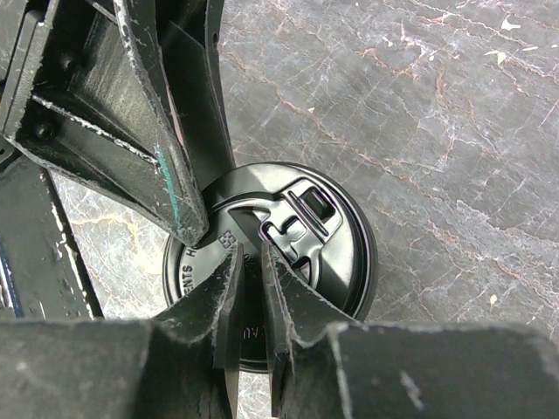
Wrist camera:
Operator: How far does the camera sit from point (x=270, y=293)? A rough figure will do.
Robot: About 10 cm from the camera.
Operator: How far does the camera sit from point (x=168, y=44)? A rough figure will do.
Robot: About 16 cm from the camera.
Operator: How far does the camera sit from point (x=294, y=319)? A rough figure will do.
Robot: About 8 cm from the camera.
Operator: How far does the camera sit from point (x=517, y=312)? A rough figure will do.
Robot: About 21 cm from the camera.
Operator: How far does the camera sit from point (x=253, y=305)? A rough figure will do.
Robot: About 14 cm from the camera.
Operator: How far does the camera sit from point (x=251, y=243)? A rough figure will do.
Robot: About 15 cm from the camera.
